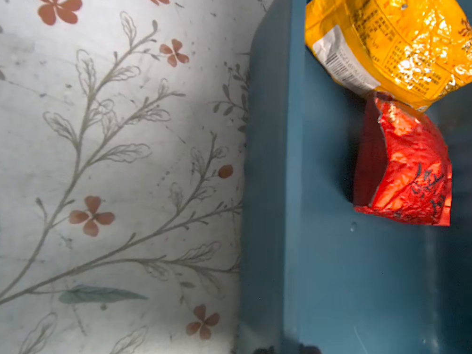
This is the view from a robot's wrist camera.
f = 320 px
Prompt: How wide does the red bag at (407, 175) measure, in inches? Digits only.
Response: 2.1

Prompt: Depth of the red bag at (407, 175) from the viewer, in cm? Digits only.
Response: 16.1

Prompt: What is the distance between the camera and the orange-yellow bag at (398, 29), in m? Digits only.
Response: 0.154

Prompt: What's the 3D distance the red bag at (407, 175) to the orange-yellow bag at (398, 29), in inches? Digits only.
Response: 2.6

